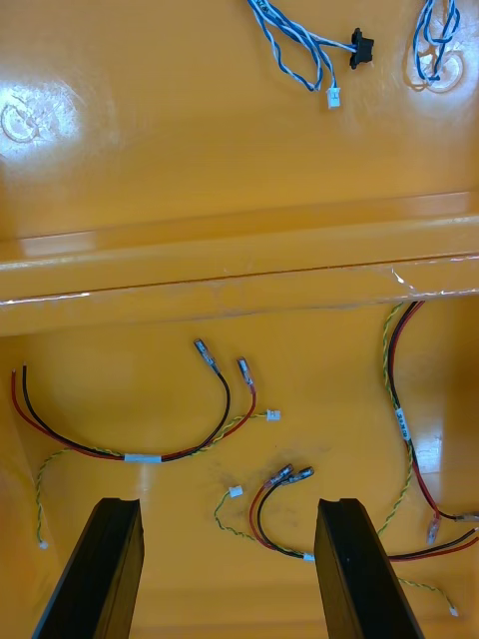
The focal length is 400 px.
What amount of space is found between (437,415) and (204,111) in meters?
0.219

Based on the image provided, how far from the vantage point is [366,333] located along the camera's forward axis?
0.225 metres

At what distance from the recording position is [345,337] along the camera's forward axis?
226 mm

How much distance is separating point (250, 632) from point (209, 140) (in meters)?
0.352

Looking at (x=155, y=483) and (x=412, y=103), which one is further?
(x=155, y=483)

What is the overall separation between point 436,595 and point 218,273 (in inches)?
12.03

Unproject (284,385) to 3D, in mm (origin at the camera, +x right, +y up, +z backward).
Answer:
(32, -40, -236)

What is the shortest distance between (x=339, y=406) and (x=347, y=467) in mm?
46

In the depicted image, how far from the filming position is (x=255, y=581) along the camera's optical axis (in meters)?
0.287

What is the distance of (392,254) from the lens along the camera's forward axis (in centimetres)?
14.8

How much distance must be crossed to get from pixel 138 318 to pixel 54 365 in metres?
0.108

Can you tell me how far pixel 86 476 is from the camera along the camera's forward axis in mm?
261

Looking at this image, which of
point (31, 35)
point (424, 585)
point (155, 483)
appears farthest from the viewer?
point (424, 585)

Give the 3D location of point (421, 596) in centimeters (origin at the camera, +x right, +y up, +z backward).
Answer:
(14.2, -20.6, -29.0)

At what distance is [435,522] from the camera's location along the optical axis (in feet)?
0.876

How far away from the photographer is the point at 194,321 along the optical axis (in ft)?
0.738

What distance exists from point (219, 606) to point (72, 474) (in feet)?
0.507

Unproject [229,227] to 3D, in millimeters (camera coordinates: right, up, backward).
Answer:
(-1, 44, -190)

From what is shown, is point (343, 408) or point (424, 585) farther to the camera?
point (424, 585)

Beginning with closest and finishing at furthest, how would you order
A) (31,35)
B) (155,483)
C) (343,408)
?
(31,35), (343,408), (155,483)

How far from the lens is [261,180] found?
20.1 cm

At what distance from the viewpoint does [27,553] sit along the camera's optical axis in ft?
0.848

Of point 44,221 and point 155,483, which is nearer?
point 44,221
